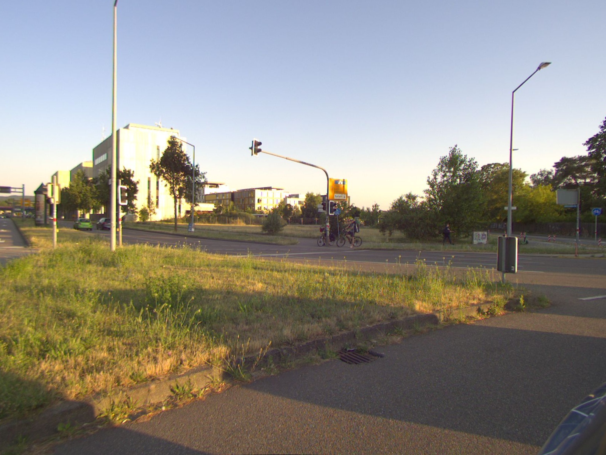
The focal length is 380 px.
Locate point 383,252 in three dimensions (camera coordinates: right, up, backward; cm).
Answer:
(425, -128, -2018)

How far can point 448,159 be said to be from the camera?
31.6m

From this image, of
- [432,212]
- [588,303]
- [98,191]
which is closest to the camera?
[588,303]

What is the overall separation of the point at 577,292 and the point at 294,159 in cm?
1757

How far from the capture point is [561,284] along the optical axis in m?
10.1

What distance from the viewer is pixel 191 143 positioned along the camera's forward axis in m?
40.7

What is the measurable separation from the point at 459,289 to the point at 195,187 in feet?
137

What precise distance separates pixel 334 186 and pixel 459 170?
11481 mm

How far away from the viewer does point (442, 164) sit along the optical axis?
32116 millimetres

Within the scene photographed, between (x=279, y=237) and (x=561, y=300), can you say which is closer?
(x=561, y=300)

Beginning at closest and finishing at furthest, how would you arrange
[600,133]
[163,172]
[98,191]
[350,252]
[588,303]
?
1. [588,303]
2. [350,252]
3. [163,172]
4. [600,133]
5. [98,191]

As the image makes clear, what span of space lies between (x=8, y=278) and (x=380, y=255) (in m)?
14.8

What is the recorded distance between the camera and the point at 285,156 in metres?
23.6

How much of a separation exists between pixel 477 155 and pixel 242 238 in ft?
66.0

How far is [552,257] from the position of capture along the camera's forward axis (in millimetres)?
19288

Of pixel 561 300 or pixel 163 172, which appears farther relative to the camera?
pixel 163 172

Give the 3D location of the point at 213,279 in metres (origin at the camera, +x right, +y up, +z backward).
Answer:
(-1.94, -1.08, -8.02)

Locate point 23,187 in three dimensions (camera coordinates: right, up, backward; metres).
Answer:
(-54.82, 7.52, -70.58)

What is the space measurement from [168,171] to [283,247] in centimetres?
2501

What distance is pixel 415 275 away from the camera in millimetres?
8965

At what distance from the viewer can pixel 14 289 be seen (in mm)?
6477

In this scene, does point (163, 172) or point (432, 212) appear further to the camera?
point (163, 172)

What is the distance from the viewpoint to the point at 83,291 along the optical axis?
20.9ft
